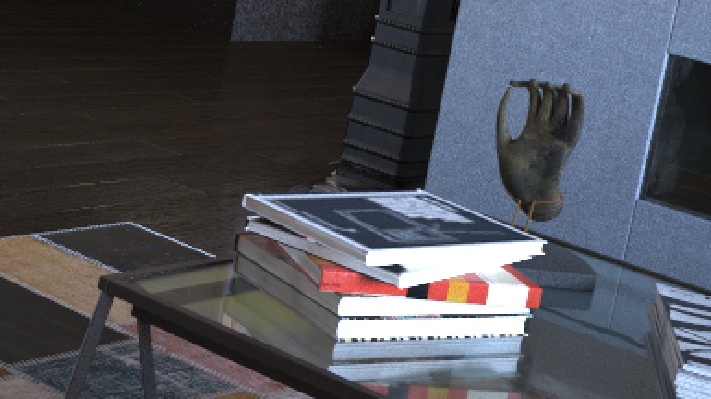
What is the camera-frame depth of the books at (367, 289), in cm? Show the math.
Edge pixels: (241, 257), (540, 300)
Physical span parallel to the image plane ≈ 32.2 cm
Span in the image = √((540 − 241)² + (300 − 257)²) = 302 px
Focal length ≈ 1640 px
Depth = focal length × physical span / span in the image = 1640 × 32.2 / 302 = 174.9 cm
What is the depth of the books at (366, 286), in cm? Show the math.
Edge pixels: (274, 260), (542, 293)
Physical span parallel to the image plane ≈ 28.4 cm
Span in the image = √((542 − 274)² + (293 − 260)²) = 270 px
Depth = focal length × physical span / span in the image = 1640 × 28.4 / 270 = 172.5 cm
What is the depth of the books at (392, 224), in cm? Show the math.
Edge pixels: (244, 196), (541, 247)
Physical span parallel to the image plane ≈ 32.0 cm
Span in the image = √((541 − 244)² + (247 − 196)²) = 301 px
Depth = focal length × physical span / span in the image = 1640 × 32.0 / 301 = 174.4 cm
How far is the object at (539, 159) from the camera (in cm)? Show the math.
Edge pixels: (563, 83), (531, 220)
Physical span parallel to the image plane ≈ 18.2 cm
Span in the image = √((563 − 531)² + (220 − 83)²) = 141 px
Depth = focal length × physical span / span in the image = 1640 × 18.2 / 141 = 211.7 cm
